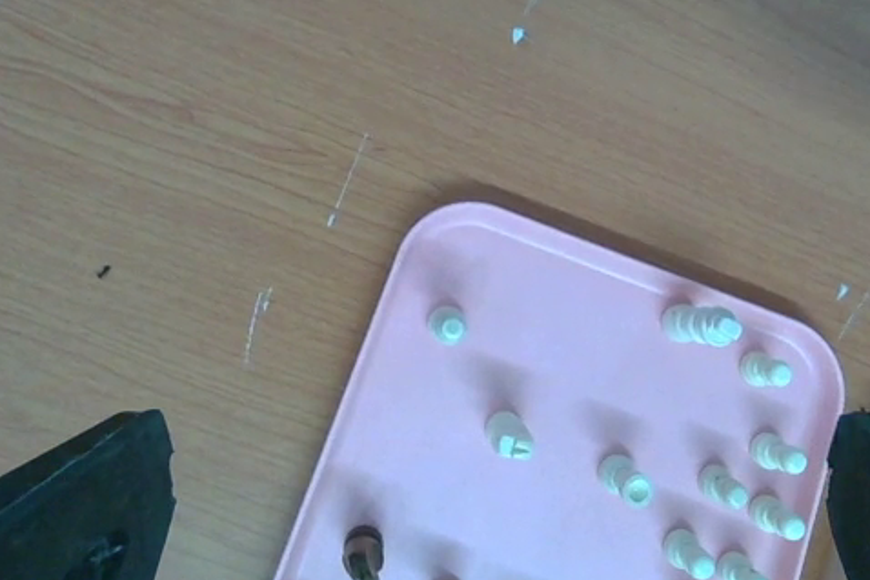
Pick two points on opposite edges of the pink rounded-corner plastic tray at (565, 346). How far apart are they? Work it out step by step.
True span ≈ 21.9 cm
Edge pixels: (341, 405), (797, 578)
Apparent span = √((797 − 341)² + (578 − 405)²) = 488 px
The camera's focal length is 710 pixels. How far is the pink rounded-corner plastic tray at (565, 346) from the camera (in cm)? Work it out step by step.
Depth = focal length × true span / apparent span = 710 × 21.9 / 488 = 31.9 cm
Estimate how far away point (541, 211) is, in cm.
33.8
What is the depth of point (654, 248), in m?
0.343
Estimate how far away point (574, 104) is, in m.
0.347
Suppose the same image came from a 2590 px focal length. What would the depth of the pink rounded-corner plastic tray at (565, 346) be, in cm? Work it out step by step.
Depth = focal length × true span / apparent span = 2590 × 21.9 / 488 = 116.2 cm
